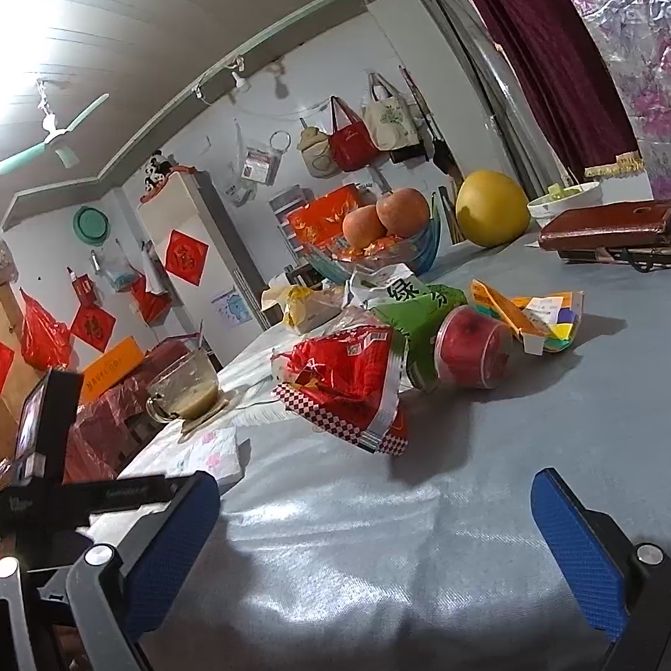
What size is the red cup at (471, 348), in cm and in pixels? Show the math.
Actual size ≈ 5.0 cm
Edge pixels: (460, 387), (483, 312)
Apparent size = √((483 - 460)² + (387 - 312)²) = 78 px
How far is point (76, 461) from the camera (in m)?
1.274
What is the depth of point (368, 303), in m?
0.259
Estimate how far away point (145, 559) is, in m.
0.068
